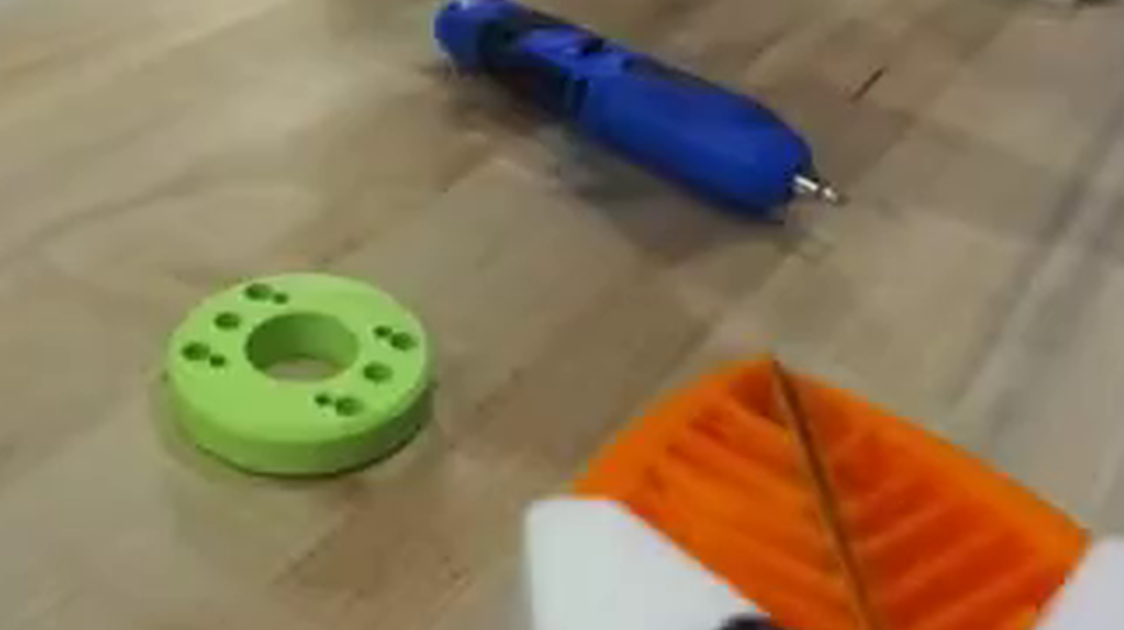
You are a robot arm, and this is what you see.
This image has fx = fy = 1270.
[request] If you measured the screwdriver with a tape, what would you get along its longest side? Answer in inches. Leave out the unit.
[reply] 8.4
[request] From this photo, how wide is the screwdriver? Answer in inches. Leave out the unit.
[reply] 1.7
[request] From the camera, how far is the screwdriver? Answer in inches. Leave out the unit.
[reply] 21.6
